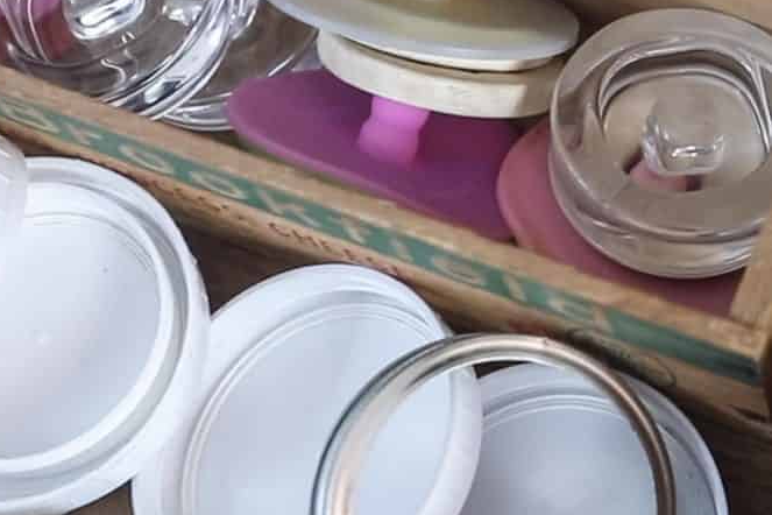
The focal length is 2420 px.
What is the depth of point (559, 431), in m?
0.621
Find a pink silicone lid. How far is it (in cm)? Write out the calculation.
Position in the image: (338, 149)
Endpoints: (231, 97), (493, 188)
Size in pixels = √((493 - 231)² + (188 - 97)²) = 277 px
True size ≈ 7.3 cm
Depth = focal length × true size / size in pixels = 2420 × 7.3 / 277 = 63.8 cm
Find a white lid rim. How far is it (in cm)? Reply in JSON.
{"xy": [160, 411], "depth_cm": 60.8}
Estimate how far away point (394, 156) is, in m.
0.634
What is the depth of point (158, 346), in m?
0.612
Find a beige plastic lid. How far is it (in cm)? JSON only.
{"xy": [420, 2], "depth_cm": 61.9}
